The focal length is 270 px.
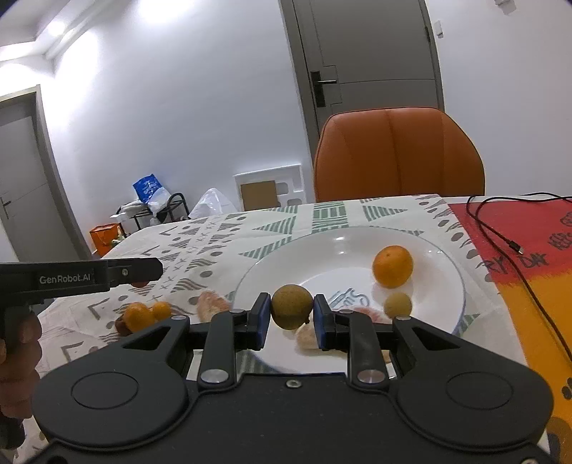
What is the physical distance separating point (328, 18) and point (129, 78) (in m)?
1.51

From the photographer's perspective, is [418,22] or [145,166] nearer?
[418,22]

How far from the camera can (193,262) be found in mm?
367

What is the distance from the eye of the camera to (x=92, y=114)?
1662 millimetres

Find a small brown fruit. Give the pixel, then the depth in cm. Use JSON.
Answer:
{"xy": [398, 305], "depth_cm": 20.5}

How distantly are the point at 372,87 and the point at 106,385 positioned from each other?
1.69 m

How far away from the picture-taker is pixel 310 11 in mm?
1185

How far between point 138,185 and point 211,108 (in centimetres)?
76.6

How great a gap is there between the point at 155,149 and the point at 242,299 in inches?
77.41

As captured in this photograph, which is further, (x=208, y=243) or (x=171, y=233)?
(x=171, y=233)

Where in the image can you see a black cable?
(512, 244)

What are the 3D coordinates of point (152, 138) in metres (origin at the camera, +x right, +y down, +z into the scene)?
(-1.075, -0.740, 1.728)

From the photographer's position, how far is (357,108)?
144.8 cm

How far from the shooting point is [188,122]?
1.64 metres

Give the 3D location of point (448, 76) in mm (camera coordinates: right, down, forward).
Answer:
(883, -911, 1129)

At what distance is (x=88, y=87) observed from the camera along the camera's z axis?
1539 mm

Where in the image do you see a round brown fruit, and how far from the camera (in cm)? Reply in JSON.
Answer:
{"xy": [291, 311], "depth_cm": 12.4}

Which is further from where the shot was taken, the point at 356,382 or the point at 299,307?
the point at 299,307

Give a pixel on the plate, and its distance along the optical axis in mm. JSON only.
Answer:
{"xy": [286, 271], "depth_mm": 289}

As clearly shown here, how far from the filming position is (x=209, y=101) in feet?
5.09

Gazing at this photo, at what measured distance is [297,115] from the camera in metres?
1.53
